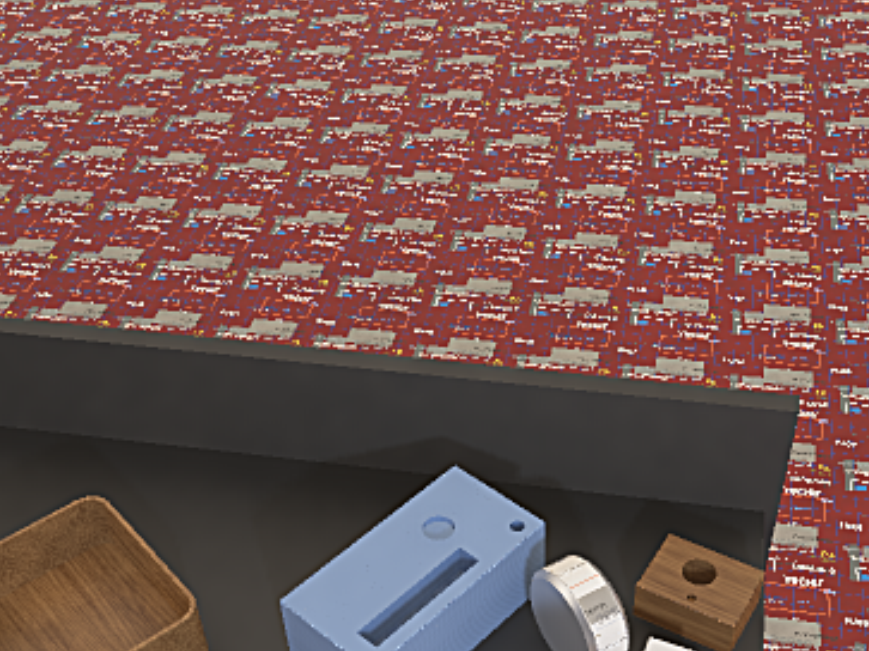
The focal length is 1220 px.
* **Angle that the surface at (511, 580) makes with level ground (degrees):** 90
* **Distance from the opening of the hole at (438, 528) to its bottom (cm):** 0.6
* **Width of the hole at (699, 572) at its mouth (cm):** 2.6
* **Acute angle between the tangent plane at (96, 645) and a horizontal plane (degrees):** 0
